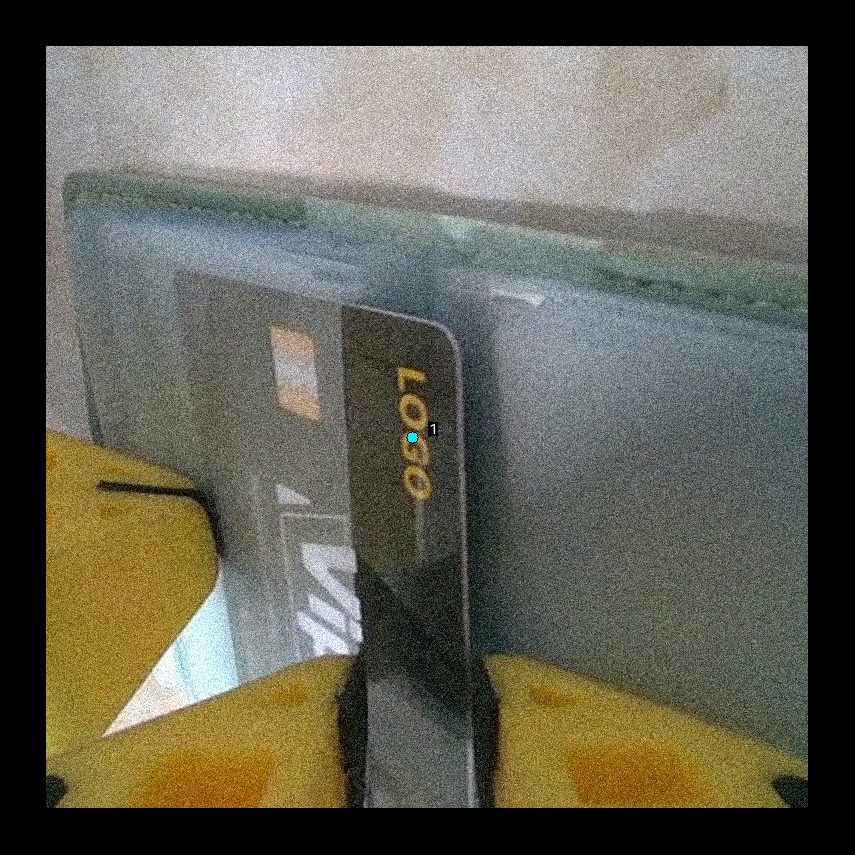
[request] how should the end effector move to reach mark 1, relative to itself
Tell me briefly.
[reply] My fingers reach mark 1 once I move 0.1cm to the left, 2.8cm up and 1.2cm forward.
